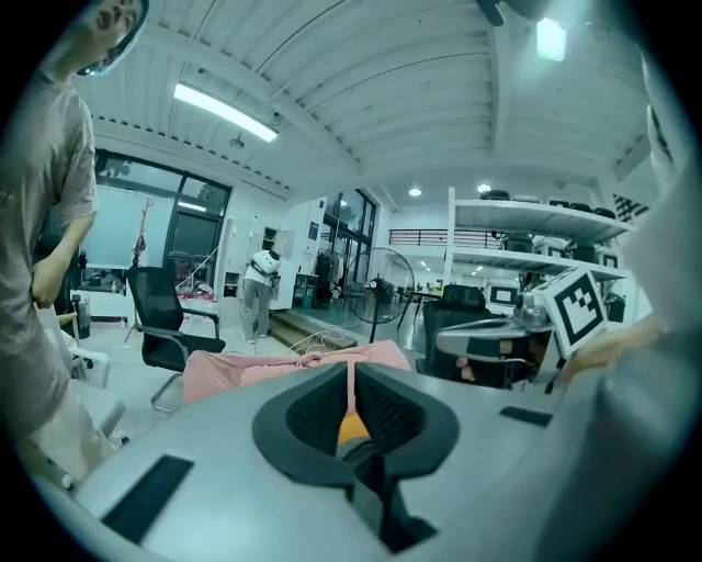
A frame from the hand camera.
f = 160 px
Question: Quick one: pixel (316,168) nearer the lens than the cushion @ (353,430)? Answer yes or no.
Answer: No

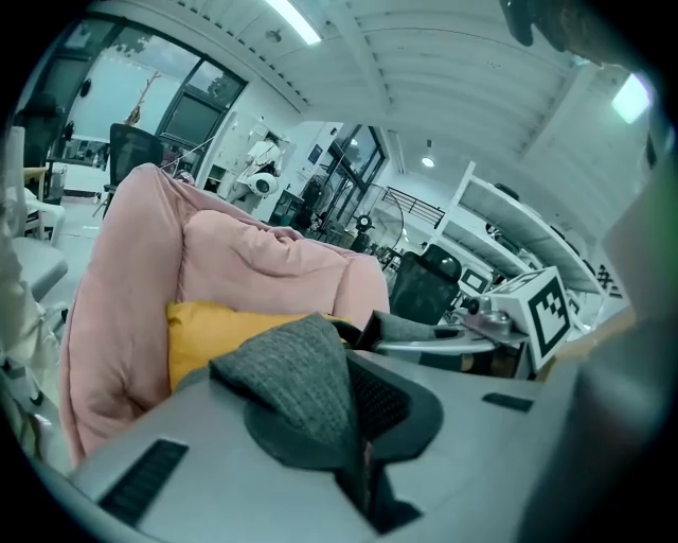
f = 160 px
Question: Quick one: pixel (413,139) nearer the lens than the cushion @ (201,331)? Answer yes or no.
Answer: No

